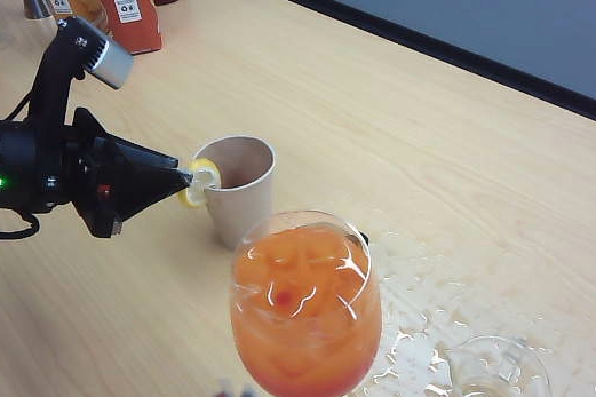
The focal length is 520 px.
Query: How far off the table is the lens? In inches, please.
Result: 15.2 in
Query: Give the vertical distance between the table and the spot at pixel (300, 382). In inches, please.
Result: 6.2 in
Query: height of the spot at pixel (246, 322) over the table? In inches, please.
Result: 7.1 in
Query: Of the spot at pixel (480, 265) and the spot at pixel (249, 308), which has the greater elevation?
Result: the spot at pixel (249, 308)
